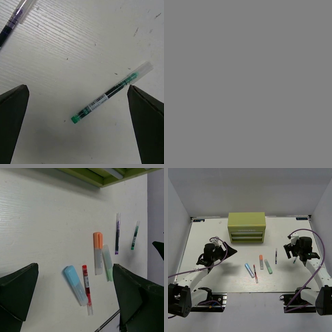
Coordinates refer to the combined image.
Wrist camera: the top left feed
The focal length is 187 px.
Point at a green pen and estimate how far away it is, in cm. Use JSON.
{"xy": [109, 92], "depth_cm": 26.6}
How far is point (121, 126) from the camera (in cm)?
27.6
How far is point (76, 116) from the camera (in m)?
0.256
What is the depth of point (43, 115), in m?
0.251
